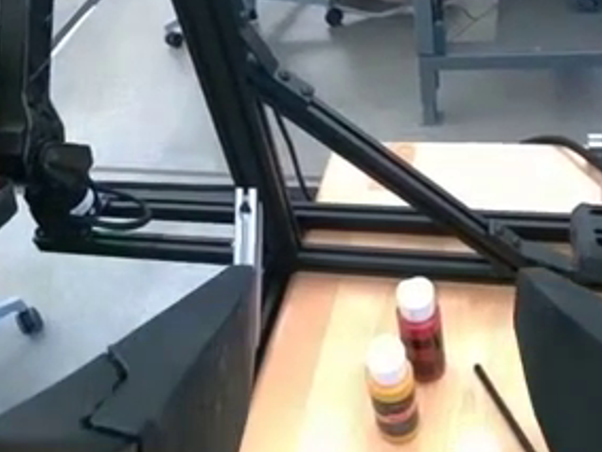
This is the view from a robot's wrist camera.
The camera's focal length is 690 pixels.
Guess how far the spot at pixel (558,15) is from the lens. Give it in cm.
approximately 195.6 centimetres
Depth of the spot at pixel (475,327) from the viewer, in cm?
approximately 58.6 centimetres
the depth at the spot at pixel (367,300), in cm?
approximately 63.0 centimetres
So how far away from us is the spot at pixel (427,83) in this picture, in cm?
approximately 197.5 centimetres
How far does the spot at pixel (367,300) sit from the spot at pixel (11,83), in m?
approximately 0.386 metres
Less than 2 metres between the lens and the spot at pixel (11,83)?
yes
